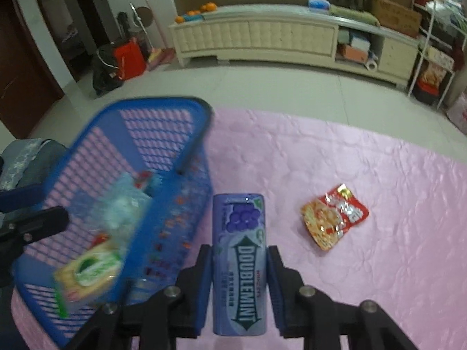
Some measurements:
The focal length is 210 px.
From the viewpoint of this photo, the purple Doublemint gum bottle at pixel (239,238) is 10 cm away.
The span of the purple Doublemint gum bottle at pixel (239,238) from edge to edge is 3 cm.
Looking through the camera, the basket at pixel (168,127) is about 23 cm away.
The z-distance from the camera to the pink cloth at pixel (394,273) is 20 cm.
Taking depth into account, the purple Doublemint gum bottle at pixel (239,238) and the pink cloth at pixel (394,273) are 22 cm apart.
